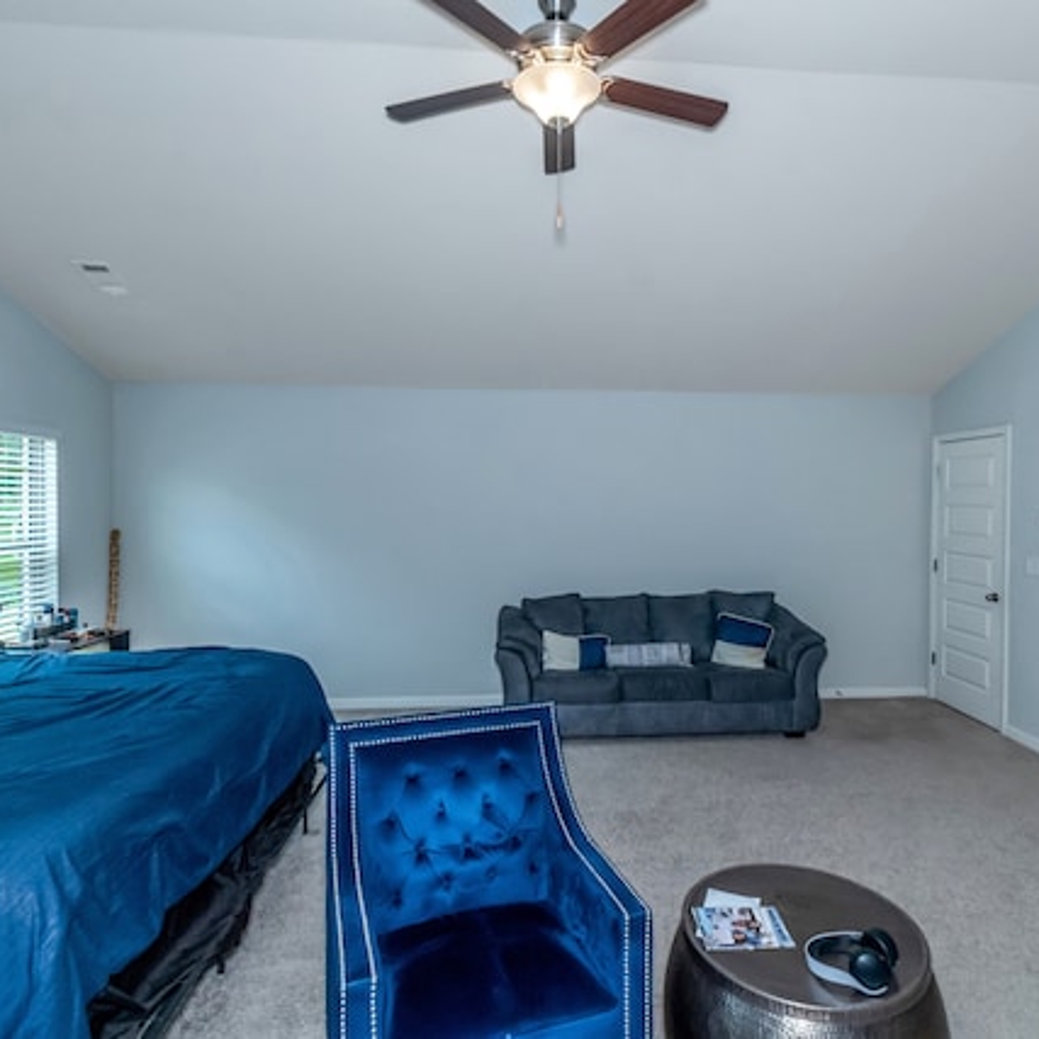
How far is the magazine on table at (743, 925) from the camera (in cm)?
189.7
